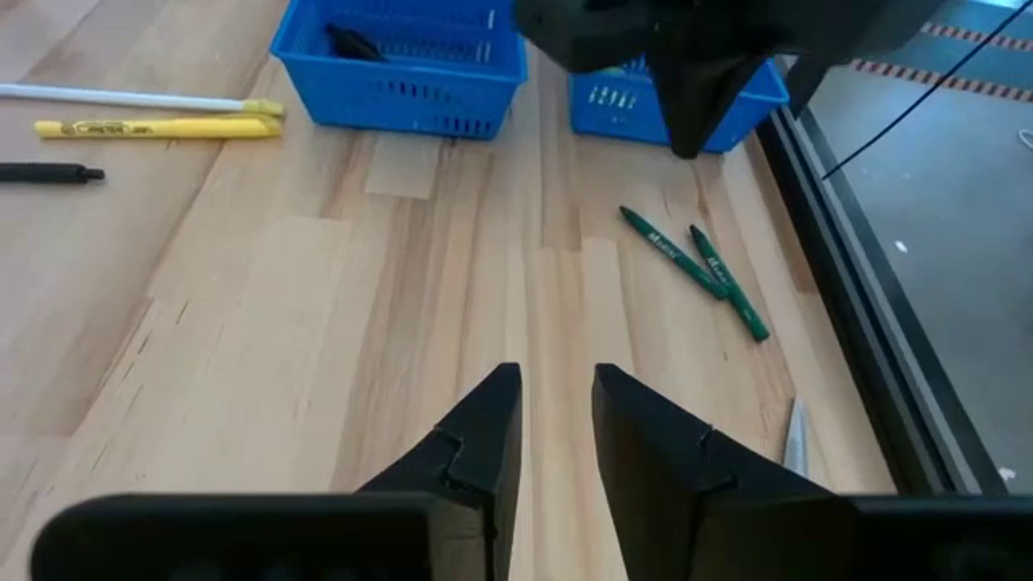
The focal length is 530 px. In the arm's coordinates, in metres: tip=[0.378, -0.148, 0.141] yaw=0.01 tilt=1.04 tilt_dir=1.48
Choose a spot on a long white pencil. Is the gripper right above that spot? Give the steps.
Long white pencil: pixel (26, 91)
Going straight down, the gripper lands at: (482, 546)
Gap right in the image ~ -0.300 m
Gap up in the image ~ 0.250 m
Image right, in the arm's axes = (cos(yaw), sin(yaw)) = (cos(0.01), sin(0.01)) = (1.000, 0.010)
Image up, in the arm's axes = (-sin(yaw), cos(yaw)) = (-0.010, 1.000)
Move = gap right * image right + gap up * image up = -0.300 * (1.000, 0.010) + 0.250 * (-0.010, 1.000) = (-0.302, 0.247) m
New position = tip + move = (0.378, -0.148) + (-0.302, 0.247) = (0.076, 0.099) m
Distance to move = sqrt((-0.302)**2 + 0.247**2) = 0.390 m
Lined up (within 0.02 m)? 0.390 >= 0.02, so no
